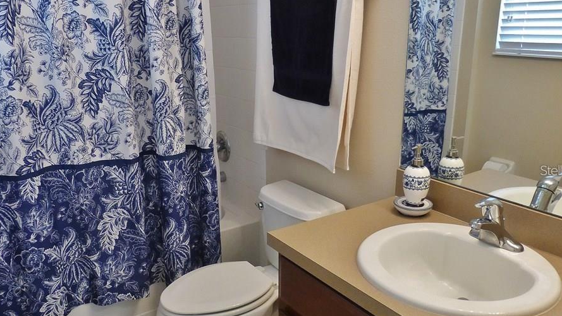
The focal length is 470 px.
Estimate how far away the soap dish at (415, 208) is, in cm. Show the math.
Opposite edges: (393, 205), (432, 207)
Physical size ≈ 12.6 cm
Size in the image = √((432 − 393)² + (207 − 205)²) = 39 px
Depth = focal length × physical size ÷ size in the image = 470 × 12.6 ÷ 39 = 151.8 cm
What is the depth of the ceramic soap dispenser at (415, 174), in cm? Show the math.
Opposite edges: (421, 144), (412, 205)
Physical size ≈ 19.3 cm
Size in the image = √((421 − 412)² + (205 − 144)²) = 62 px
Depth = focal length × physical size ÷ size in the image = 470 × 19.3 ÷ 62 = 146.3 cm
